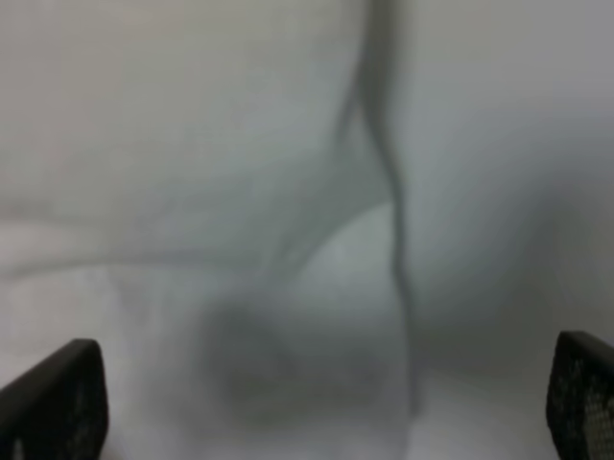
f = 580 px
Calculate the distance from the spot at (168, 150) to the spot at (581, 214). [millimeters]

164 millimeters

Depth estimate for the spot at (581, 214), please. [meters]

0.238 meters

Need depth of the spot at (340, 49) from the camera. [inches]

7.4 inches

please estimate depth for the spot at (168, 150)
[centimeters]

18.8 centimeters

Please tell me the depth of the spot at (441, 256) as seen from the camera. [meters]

0.228 meters

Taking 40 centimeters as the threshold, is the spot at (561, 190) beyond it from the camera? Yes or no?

no

